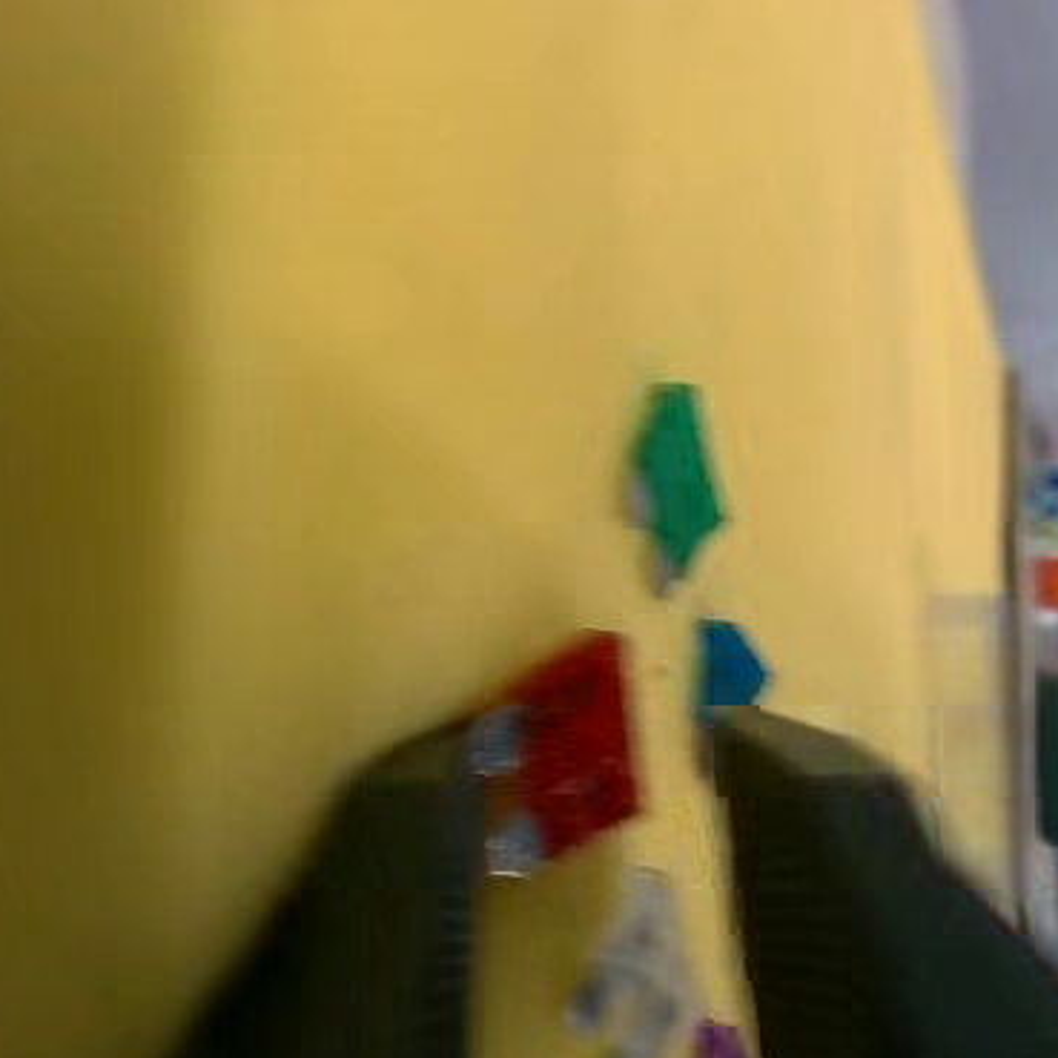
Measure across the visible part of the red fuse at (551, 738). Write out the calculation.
Actual size: about 1.6 cm
Opposite edges: (543, 665), (564, 853)
Size in pixels = sqrt((564 - 543)^2 + (853 - 665)^2) = 189 px
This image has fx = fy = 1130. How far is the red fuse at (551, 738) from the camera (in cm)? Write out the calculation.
Depth = focal length * actual size / size in pixels = 1130 * 1.6 / 189 = 9.6 cm
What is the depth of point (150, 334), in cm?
6.4
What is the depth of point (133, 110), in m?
0.063
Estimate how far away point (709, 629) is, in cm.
14.4
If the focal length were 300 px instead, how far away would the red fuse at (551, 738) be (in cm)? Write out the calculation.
Depth = focal length * actual size / size in pixels = 300 * 1.6 / 189 = 2.5 cm
